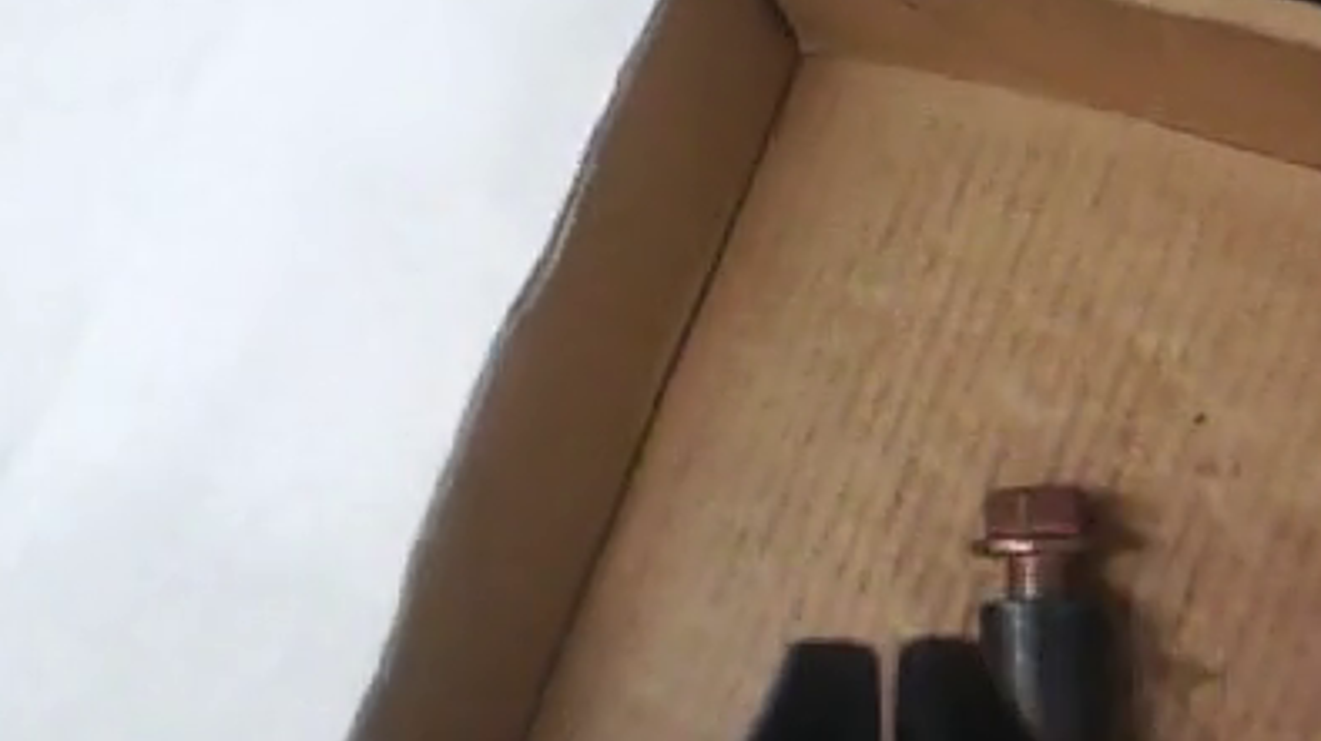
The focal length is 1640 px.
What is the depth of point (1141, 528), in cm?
24.3
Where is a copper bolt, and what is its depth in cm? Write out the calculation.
Position in the image: (1034, 531)
Edge pixels: (980, 539), (1091, 539)
Apparent size = 1091 − 980 = 111 px
Actual size ≈ 1.6 cm
Distance from the camera = focal length × actual size / apparent size = 1640 × 1.6 / 111 = 23.6 cm
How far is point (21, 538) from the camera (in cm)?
29.7
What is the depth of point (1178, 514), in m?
0.24
